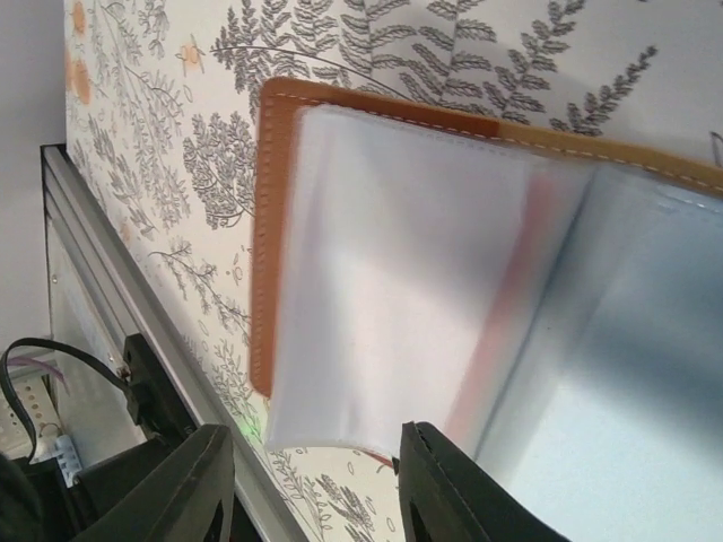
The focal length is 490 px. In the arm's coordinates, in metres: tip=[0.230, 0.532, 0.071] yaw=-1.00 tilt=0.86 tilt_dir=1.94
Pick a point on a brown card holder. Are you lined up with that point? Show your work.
Brown card holder: pixel (288, 95)
Where the gripper would land, going straight down: (447, 380)
Gap right in the picture ~ -0.036 m
Gap up in the picture ~ 0.068 m
Picture right, in the arm's axes = (cos(yaw), sin(yaw)) = (cos(-1.00), sin(-1.00)) = (0.540, -0.841)
Picture up, in the arm's axes = (-sin(yaw), cos(yaw)) = (0.841, 0.540)
Move = gap right * picture right + gap up * picture up = -0.036 * (0.540, -0.841) + 0.068 * (0.841, 0.540) = (0.038, 0.067) m
New position = tip + move = (0.230, 0.532) + (0.038, 0.067) = (0.268, 0.599) m
Distance to move = sqrt(0.038**2 + 0.067**2) = 0.077 m
Lined up (within 0.02 m)? 0.077 >= 0.02, so no
